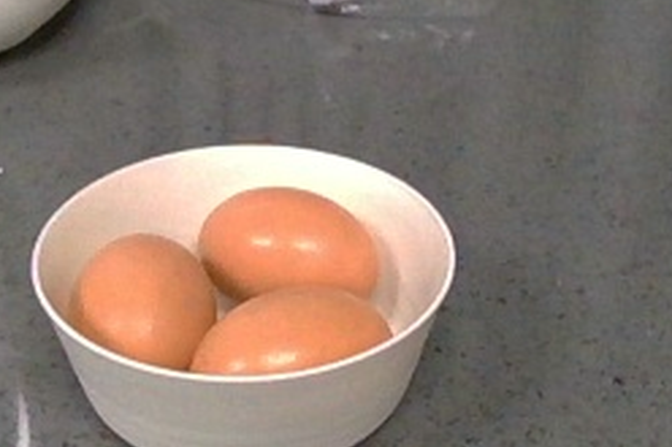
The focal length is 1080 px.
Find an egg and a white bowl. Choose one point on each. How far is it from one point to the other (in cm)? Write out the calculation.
Egg: at (302, 326), depth ≈ 27.9 cm
White bowl: at (199, 421), depth ≈ 27.0 cm
Difference across the image ≈ 3.5 cm
Depth difference = 27.9 - 27.0 = 0.9 cm
Straight-line distance = sqrt(difference across the image^2 + depth difference^2) = sqrt(3.5^2 + 0.9^2) = 3.6 cm
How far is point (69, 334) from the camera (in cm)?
27.3
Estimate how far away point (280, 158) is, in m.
0.353
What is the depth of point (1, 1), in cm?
49.8
